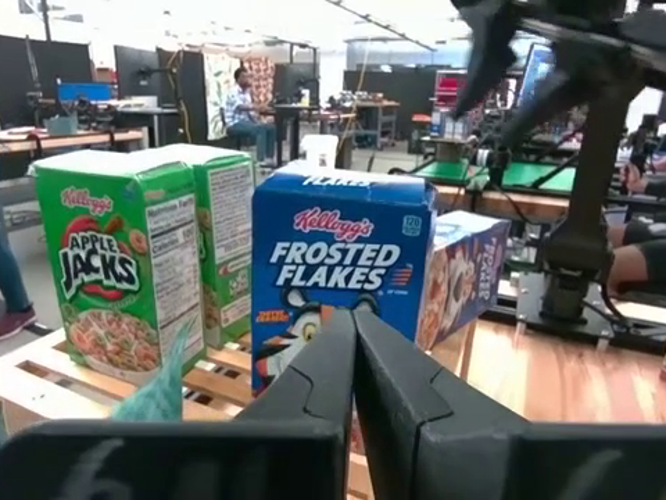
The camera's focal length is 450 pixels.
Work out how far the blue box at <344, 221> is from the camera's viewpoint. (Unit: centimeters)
18.2 centimeters
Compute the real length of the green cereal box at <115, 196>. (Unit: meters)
0.126 meters
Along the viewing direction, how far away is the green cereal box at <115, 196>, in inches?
8.7 inches
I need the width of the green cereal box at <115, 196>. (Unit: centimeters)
8.3 centimeters
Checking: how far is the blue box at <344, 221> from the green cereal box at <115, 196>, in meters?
0.118 meters
